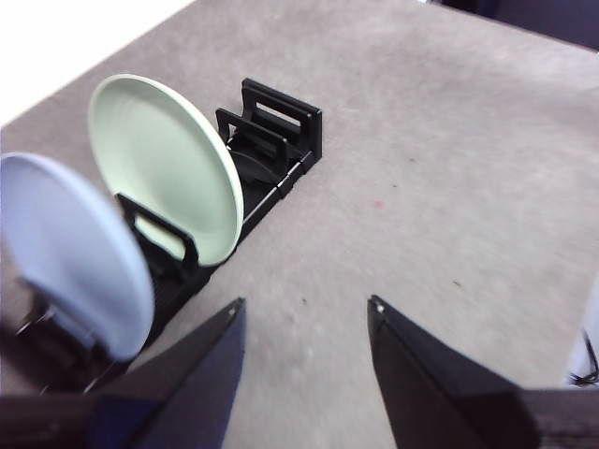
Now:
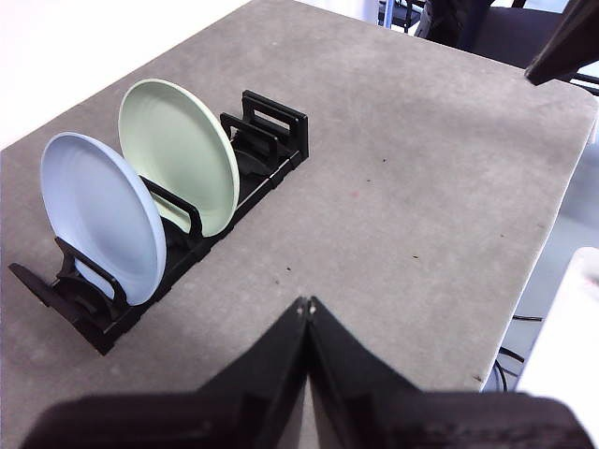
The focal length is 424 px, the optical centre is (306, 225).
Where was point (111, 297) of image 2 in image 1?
[90, 350]
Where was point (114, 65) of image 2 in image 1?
[91, 48]
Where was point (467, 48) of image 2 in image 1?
[490, 14]
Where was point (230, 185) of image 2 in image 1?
[230, 203]
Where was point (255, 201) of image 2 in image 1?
[260, 216]
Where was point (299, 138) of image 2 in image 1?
[311, 138]
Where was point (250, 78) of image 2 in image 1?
[249, 60]
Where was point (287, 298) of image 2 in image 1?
[304, 340]
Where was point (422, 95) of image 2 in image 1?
[452, 78]
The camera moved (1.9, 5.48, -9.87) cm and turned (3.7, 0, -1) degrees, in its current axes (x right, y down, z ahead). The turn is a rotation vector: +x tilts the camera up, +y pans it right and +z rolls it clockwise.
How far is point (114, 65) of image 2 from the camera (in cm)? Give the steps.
In image 1: (91, 48)
Lens distortion: small
Without the rotation = (91, 48) rotated by (-3.7, 0, 1) degrees = (99, 76)
Shift in x = 99 - 114 = -15 px
Pixels from centre = 99 - 306 = -207 px
Depth = (focal length * move right - pixels from centre * move ahead) / shift = (424 * 1.9 - (-207) * (-9.87)) / (-15) = (805.6 - 2043.09) / (-15) = -1237.49 / (-15) = 82.5 cm
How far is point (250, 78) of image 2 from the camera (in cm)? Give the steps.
In image 1: (249, 60)
Lens distortion: small
Without the rotation = (249, 60) rotated by (-3.7, 0, 1) degrees = (253, 90)
Shift in y = 90 - 78 = 12 px
Pixels from centre = 90 - 225 = -135 px
Depth = (focal length * move down - pixels from centre * move ahead) / shift = (424 * 5.48 - (-135) * (-9.87)) / 12 = (2323.52 - 1332.45) / 12 = 991.07 / 12 = 82.6 cm
